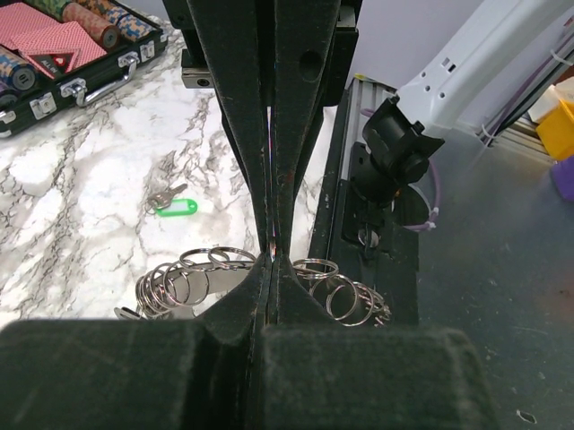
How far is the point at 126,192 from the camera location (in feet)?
1.351

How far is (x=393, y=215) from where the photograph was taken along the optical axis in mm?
521

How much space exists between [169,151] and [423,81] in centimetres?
32.3

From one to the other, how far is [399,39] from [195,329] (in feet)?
2.373

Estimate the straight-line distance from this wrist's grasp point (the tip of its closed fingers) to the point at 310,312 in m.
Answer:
0.064

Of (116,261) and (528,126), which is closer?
(116,261)

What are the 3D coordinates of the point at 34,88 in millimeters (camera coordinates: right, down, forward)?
(-318, -164, 433)

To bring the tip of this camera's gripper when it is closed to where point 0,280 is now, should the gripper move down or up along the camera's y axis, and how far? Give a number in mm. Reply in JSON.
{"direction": "down", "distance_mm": 38}

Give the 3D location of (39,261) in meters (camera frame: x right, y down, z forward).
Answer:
(-0.245, 0.041, 0.340)

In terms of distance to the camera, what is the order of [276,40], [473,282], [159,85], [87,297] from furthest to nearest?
[159,85]
[473,282]
[87,297]
[276,40]

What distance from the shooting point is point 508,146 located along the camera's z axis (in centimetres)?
73.5

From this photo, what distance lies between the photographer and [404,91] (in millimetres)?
399

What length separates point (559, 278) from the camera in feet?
1.791

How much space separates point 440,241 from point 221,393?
0.519m

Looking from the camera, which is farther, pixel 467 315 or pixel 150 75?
pixel 150 75

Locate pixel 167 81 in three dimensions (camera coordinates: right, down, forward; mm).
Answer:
(-190, -213, 542)

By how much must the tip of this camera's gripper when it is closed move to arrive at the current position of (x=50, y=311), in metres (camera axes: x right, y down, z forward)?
(-0.213, 0.066, 0.169)

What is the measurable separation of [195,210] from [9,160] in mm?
212

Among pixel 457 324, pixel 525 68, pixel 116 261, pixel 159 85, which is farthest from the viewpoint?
pixel 525 68

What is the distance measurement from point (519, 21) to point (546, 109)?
62.3 centimetres

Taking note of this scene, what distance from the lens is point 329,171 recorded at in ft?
1.756

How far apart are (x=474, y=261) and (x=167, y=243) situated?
42.9cm

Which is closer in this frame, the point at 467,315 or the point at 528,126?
the point at 467,315

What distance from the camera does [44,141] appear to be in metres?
0.417

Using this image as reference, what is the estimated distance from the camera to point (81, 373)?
0.102 feet

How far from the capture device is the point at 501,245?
0.553 metres

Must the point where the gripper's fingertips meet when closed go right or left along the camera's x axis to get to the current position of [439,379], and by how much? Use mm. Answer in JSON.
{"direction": "right", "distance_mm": 20}
